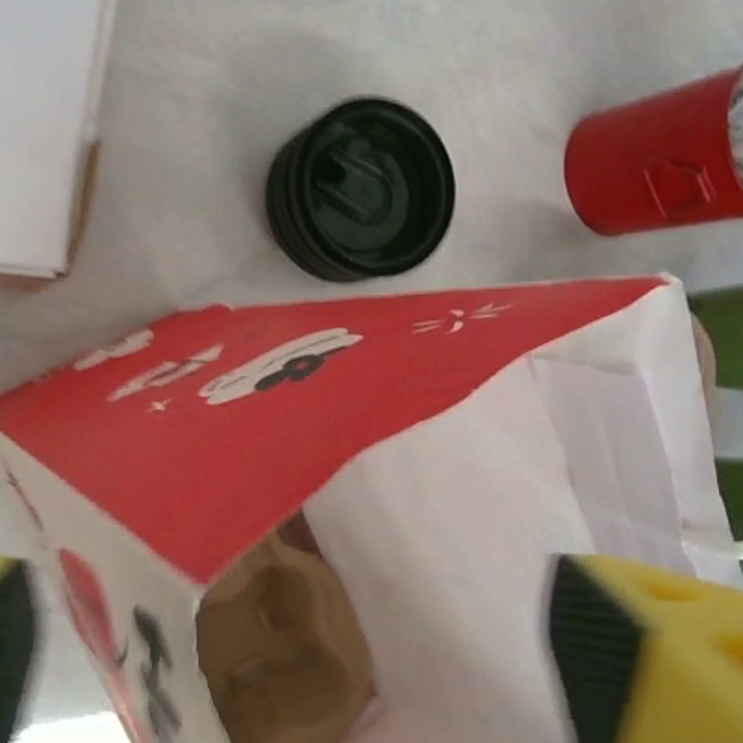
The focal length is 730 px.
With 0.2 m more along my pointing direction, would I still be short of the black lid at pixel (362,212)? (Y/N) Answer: Y
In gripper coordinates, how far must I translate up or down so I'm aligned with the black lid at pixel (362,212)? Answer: 0.043 m down
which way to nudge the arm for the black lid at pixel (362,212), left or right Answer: right
